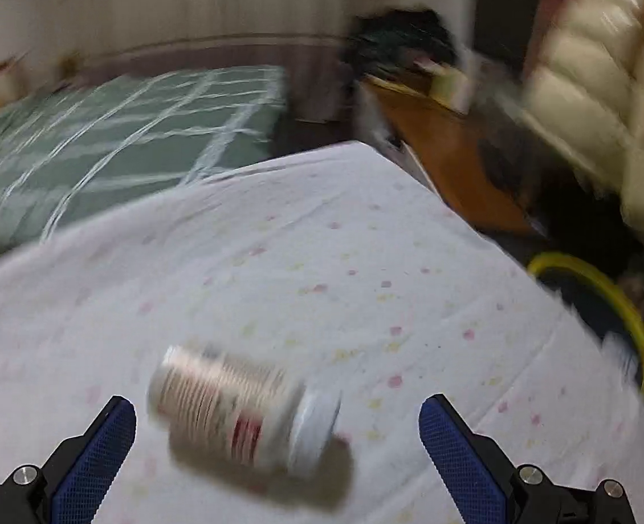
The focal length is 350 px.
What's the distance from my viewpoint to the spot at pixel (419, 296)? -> roughly 25.1 cm
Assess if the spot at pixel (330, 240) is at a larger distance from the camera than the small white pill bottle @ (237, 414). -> yep
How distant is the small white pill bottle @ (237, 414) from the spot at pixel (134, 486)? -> roughly 7.8 cm
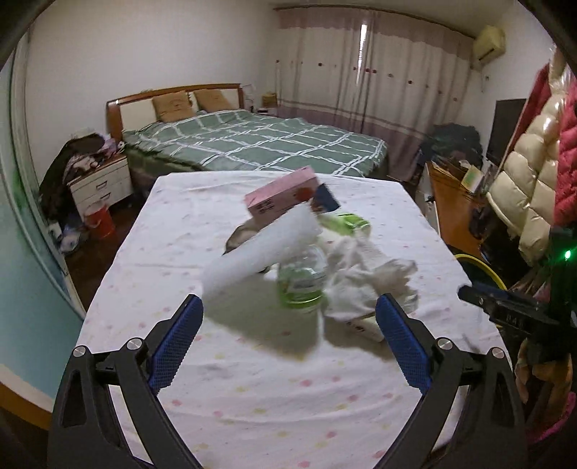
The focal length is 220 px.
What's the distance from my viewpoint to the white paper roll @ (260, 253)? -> roughly 23.1 cm
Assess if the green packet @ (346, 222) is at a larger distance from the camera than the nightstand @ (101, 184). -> nope
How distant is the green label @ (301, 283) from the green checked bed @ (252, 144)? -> roughly 143.8 cm
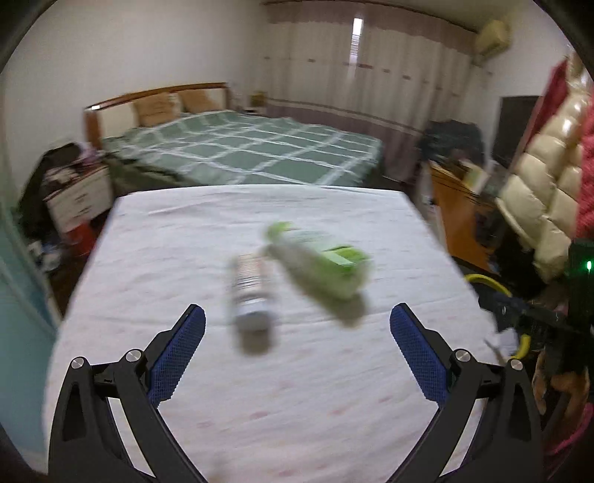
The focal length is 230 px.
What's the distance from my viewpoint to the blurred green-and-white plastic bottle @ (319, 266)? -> roughly 26.3 cm
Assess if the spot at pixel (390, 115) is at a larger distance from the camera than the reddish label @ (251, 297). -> yep
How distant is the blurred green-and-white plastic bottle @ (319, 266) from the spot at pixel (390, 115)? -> roughly 300.2 cm
